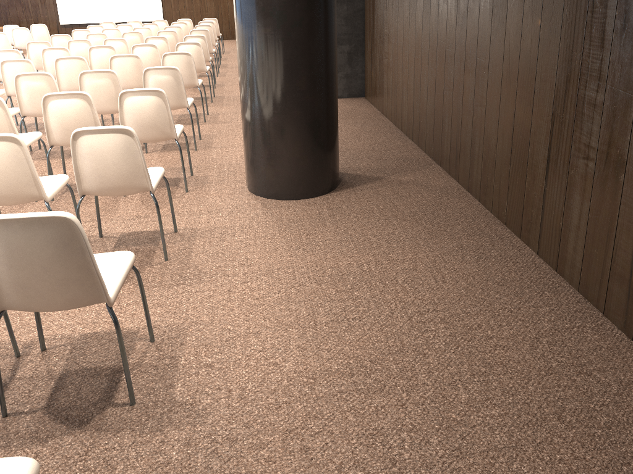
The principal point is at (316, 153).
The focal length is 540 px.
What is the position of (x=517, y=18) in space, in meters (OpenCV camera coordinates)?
(1.26, -0.84, 3.39)

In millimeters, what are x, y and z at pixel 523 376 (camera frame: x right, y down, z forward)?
(886, 956, 2321)

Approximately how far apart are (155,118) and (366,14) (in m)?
4.17

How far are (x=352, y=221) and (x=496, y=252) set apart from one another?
1.01 meters

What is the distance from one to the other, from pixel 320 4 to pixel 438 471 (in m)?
3.03

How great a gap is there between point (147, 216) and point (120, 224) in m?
0.20

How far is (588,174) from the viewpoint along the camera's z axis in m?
2.77

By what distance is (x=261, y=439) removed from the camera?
6.69 ft

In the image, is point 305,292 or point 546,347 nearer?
point 546,347

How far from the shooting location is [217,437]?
205 cm

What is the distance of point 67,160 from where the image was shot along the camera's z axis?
5457mm

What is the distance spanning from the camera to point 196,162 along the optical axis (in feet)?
17.3

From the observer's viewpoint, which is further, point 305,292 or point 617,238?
point 305,292

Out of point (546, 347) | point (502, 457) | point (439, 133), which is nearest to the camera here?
point (502, 457)

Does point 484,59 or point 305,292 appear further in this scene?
point 484,59

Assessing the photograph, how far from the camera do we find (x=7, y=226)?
189 cm

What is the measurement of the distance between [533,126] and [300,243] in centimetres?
163

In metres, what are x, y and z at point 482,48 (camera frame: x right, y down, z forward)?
(1.20, -0.76, 3.91)

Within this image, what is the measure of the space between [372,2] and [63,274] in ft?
19.5

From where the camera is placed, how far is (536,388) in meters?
2.25

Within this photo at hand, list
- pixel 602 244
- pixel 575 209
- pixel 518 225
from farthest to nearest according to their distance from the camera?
1. pixel 518 225
2. pixel 575 209
3. pixel 602 244

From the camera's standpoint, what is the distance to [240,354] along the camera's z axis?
98.8 inches

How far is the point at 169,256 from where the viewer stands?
3.44 metres
